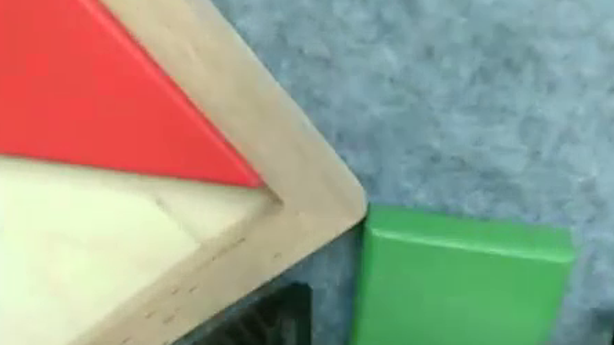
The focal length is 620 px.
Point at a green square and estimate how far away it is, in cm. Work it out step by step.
Position in the image: (460, 296)
Edges: (355, 291), (555, 318)
Apparent span = sqrt((555 - 355)^2 + (318 - 291)^2) = 202 px
True span: about 3.6 cm
Distance = focal length * true span / apparent span = 620 * 3.6 / 202 = 11.0 cm
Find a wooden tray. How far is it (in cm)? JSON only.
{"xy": [239, 111], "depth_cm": 9.6}
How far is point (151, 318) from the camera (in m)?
0.117
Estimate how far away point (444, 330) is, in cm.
11.3
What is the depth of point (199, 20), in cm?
9.1
